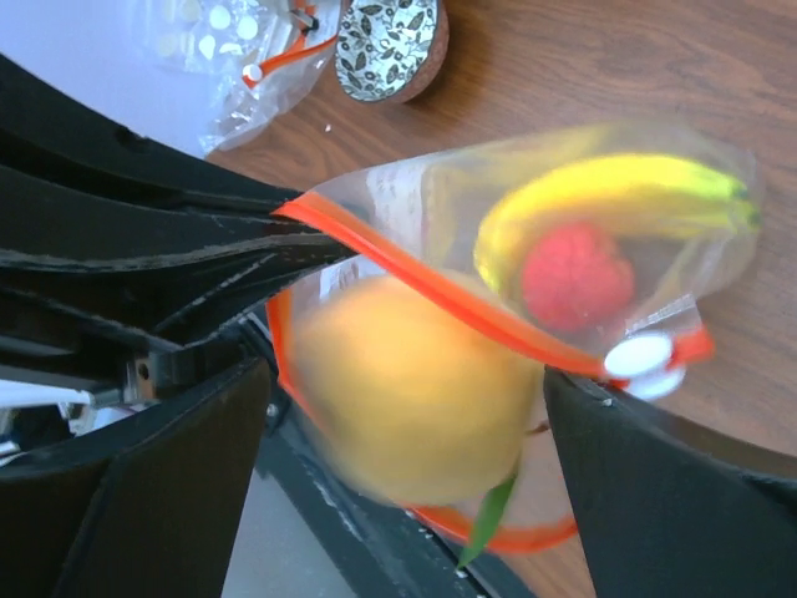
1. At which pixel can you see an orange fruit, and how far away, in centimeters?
(411, 388), 14cm
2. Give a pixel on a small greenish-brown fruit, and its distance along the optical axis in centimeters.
Not in frame
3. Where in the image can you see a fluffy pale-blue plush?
Not visible
